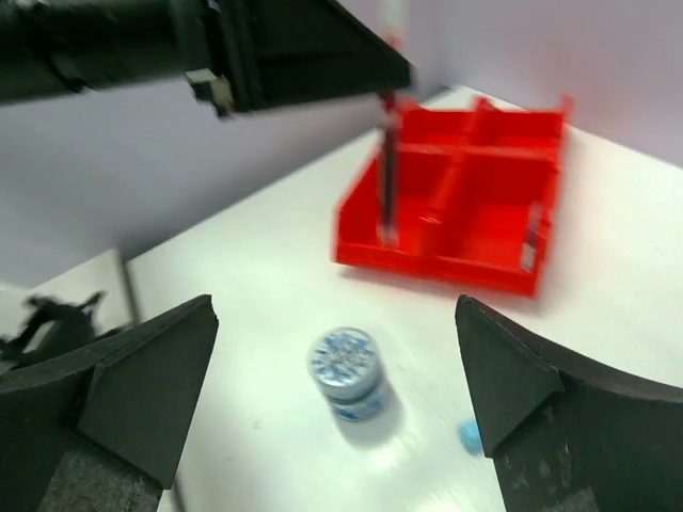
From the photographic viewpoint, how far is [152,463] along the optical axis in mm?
103

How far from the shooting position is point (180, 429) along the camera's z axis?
120mm

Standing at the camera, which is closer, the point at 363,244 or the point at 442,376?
the point at 442,376

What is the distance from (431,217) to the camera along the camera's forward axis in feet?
1.524

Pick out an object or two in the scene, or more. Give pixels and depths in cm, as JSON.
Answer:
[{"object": "pen", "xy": [386, 160], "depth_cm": 22.7}, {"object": "blue-white tub", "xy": [346, 368], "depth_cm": 36.9}]

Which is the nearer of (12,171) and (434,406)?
(434,406)

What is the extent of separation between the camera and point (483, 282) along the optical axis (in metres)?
0.447

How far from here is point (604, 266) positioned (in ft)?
1.516

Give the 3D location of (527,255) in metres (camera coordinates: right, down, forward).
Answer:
(0.206, 0.003, 0.487)

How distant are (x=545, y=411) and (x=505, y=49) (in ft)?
2.440

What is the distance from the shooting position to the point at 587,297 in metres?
0.440

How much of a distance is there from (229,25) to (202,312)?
0.114 metres

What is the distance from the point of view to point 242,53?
171mm

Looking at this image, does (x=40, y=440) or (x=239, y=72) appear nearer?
(x=40, y=440)

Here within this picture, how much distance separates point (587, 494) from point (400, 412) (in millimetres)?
350

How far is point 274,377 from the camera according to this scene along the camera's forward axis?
46.2cm

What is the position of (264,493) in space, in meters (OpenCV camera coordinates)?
(-0.079, 0.219, 0.378)

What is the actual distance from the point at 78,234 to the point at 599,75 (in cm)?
80.9
